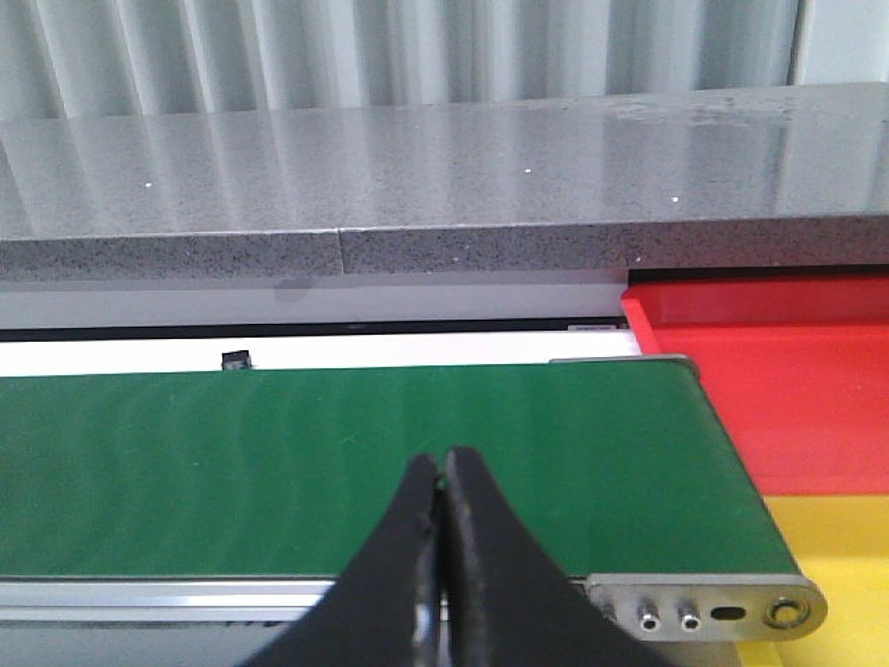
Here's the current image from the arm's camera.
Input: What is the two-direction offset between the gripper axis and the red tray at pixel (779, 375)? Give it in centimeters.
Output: 22.6 centimetres right / 13.1 centimetres down
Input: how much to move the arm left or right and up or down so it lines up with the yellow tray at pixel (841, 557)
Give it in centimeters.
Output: 18.5 centimetres right / 15.0 centimetres down
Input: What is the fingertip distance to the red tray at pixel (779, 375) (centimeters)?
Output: 42.1 centimetres
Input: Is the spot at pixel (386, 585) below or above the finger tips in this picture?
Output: below
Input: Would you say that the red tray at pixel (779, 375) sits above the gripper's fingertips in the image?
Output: yes
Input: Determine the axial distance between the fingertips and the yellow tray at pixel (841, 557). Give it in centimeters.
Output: 16.9 centimetres
